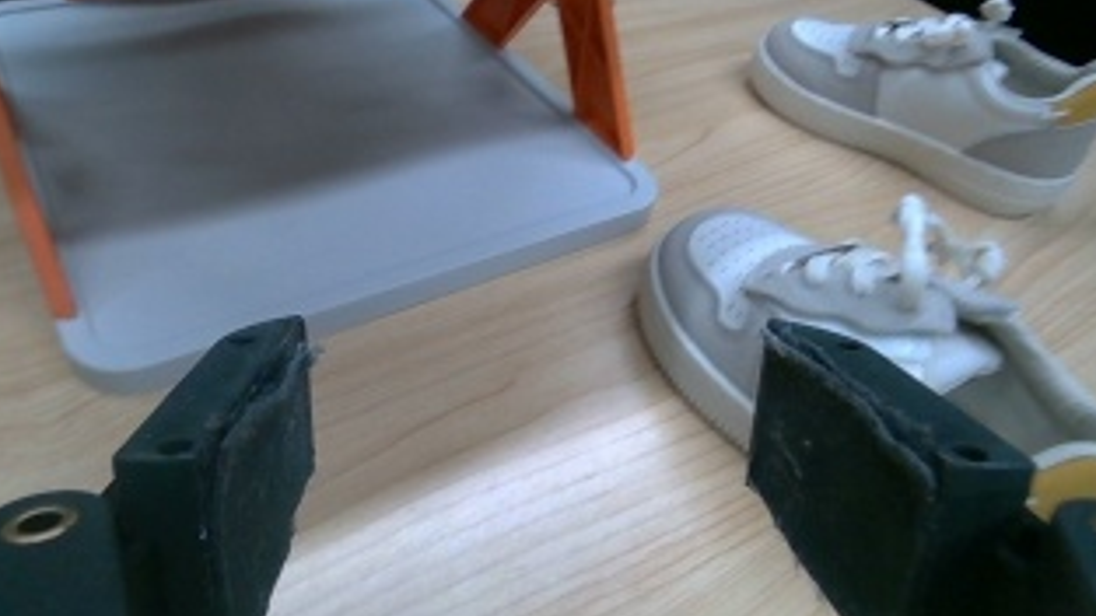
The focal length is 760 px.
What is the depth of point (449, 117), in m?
0.354
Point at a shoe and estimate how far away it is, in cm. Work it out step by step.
Position in the image: (929, 92)
Endpoints: (829, 21), (1089, 141)
Span in the image = sqrt((1089 - 829)^2 + (141 - 21)^2) = 286 px
Real span ≈ 13.2 cm
Depth = focal length * real span / span in the image = 760 * 13.2 / 286 = 35.1 cm
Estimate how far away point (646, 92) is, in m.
0.410
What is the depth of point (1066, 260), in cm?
34.9
